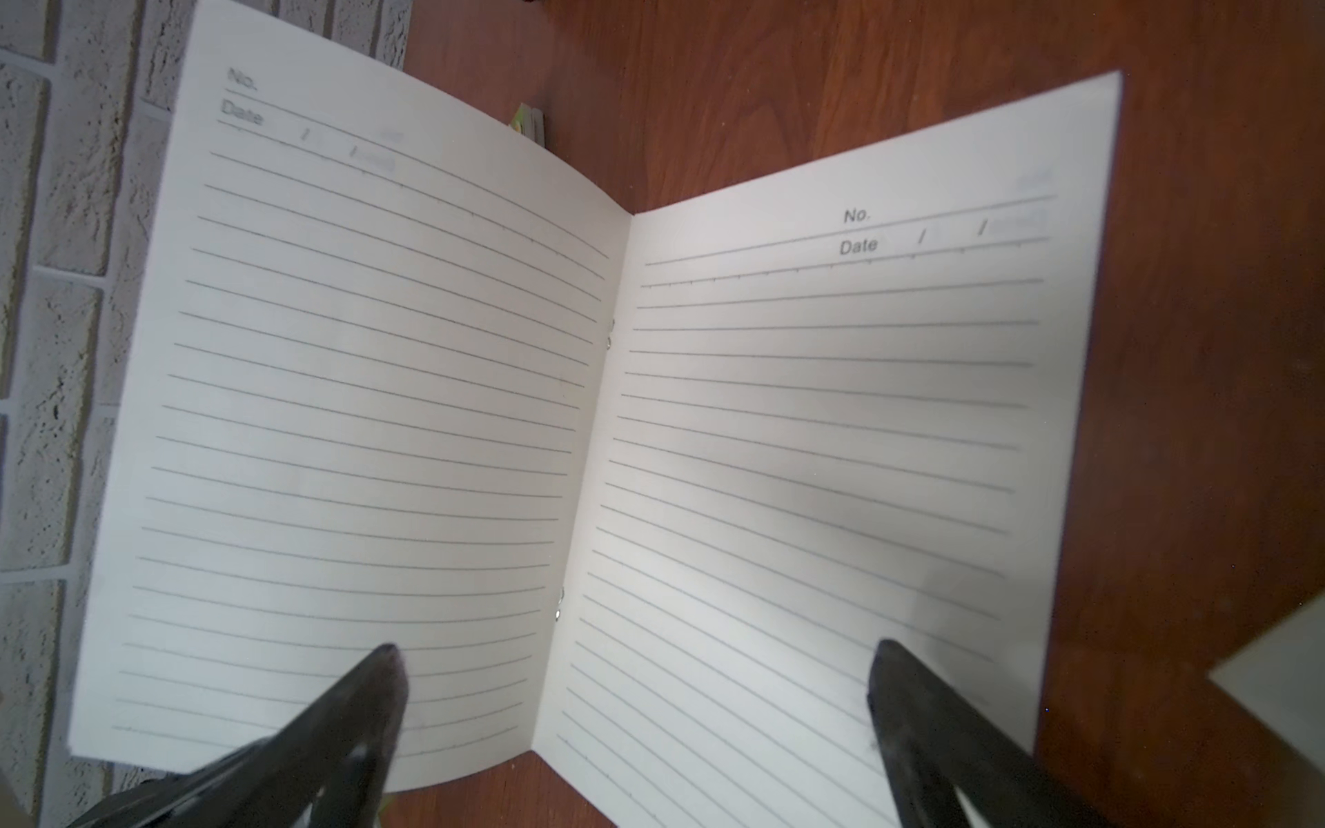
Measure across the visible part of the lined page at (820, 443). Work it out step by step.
True size: about 14.2 cm
Opposite edges: (598, 414), (1066, 476)
Apparent size = sqrt((1066 - 598)^2 + (476 - 414)^2) = 472 px
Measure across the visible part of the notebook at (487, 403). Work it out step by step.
True size: about 23.0 cm
Opposite edges: (129, 361), (1067, 473)
Apparent size = sqrt((1067 - 129)^2 + (473 - 361)^2) = 945 px
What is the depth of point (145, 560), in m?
0.135
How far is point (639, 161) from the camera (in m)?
0.192
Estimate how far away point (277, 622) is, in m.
0.143
